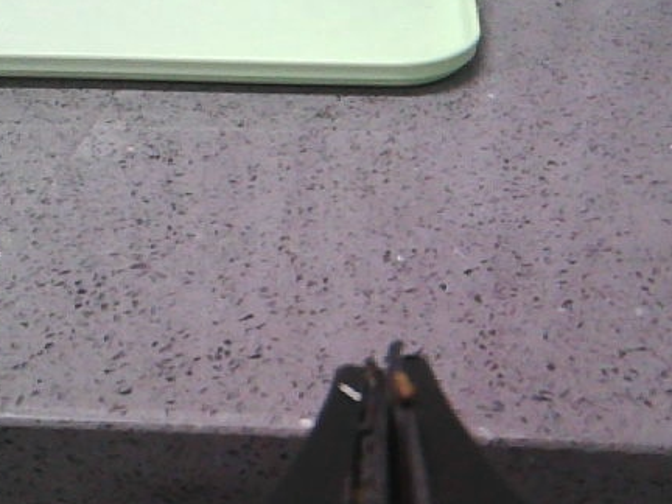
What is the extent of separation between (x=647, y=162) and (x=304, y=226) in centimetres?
11.9

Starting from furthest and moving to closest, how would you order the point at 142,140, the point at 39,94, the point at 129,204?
the point at 39,94
the point at 142,140
the point at 129,204

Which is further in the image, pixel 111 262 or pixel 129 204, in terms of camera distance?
pixel 129 204

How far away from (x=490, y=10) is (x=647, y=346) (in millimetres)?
226

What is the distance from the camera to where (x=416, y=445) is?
0.088m

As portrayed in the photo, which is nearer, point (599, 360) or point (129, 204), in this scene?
point (599, 360)

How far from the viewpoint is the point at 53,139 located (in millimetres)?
277

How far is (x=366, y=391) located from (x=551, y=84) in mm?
231

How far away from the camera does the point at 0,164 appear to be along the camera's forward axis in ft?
0.869

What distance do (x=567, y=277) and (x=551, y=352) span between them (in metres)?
0.030

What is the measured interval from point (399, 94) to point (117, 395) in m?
0.167

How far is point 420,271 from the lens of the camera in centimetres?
21.4

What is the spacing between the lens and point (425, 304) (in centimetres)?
20.4

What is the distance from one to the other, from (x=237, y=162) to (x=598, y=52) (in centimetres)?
16.9

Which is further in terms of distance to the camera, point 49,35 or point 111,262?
point 49,35

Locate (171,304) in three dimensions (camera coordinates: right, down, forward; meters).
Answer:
(-0.044, 0.014, 0.207)

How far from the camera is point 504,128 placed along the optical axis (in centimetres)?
27.5

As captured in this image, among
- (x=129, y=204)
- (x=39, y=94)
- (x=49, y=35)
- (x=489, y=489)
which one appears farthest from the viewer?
(x=49, y=35)

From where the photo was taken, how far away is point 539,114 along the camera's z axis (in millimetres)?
282

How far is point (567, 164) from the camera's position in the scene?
0.255 meters

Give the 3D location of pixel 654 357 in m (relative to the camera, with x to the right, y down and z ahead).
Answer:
(0.078, 0.026, 0.186)

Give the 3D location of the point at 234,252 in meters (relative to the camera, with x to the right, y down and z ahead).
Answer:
(-0.029, 0.000, 0.224)

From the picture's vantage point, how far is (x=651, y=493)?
17.2 cm
